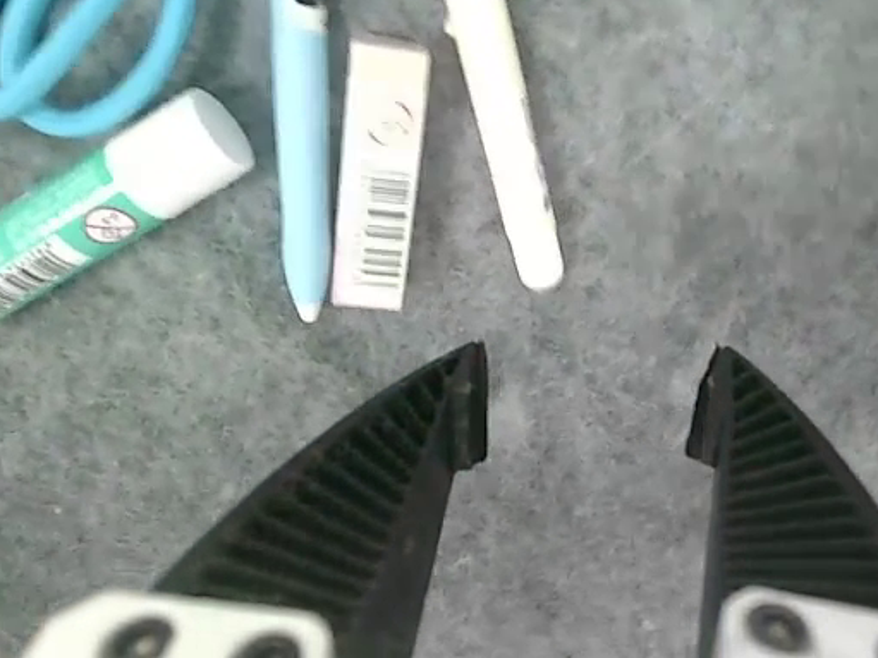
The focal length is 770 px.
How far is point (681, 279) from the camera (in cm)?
20.1
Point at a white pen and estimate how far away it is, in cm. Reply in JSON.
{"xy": [485, 76], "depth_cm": 16.8}
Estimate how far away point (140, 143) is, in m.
0.158
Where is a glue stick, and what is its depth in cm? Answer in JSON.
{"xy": [97, 219], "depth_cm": 16.0}
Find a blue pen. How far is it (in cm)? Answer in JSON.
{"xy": [299, 90], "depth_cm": 16.6}
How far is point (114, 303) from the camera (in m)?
0.186
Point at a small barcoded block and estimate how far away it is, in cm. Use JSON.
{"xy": [380, 170], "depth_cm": 16.8}
